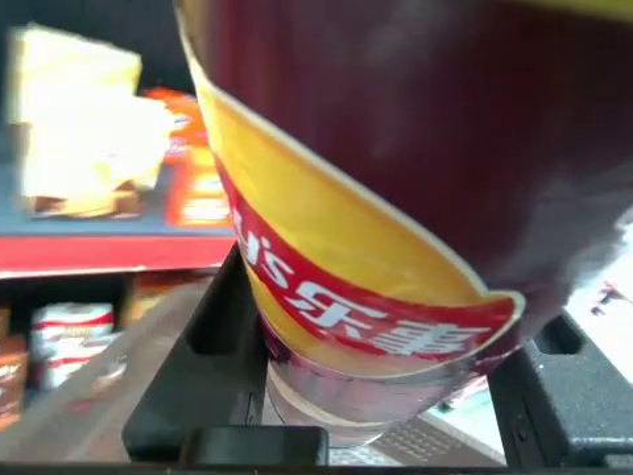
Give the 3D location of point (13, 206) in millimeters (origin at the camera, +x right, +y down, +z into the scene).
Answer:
(-325, -33, 482)

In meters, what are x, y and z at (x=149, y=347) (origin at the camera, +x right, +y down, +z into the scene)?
(-0.190, 0.125, 0.505)

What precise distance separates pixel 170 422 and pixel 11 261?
1.534 ft

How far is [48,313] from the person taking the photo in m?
0.659

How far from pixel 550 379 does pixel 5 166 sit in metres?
0.624

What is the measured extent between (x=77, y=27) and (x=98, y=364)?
0.440 metres

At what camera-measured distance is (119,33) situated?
2.007ft

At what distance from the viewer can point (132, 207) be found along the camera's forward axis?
50.6cm

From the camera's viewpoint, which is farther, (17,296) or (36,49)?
(17,296)

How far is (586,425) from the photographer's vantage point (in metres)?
0.068

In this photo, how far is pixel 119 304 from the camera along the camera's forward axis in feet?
2.351

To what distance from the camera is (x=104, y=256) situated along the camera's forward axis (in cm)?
49.2

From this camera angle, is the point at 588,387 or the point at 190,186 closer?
the point at 588,387

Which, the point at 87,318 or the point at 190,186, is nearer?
the point at 190,186

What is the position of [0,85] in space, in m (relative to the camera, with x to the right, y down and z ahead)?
(-0.409, -0.198, 0.583)

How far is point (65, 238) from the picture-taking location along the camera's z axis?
470 millimetres

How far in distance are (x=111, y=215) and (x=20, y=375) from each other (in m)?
0.281

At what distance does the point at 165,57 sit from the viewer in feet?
2.158

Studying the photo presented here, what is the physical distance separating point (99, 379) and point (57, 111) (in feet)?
0.857

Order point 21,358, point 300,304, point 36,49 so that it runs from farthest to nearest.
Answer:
point 21,358 → point 36,49 → point 300,304

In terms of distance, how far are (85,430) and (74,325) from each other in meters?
0.276

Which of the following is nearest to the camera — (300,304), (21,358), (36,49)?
(300,304)

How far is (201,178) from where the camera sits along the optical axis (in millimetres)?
508
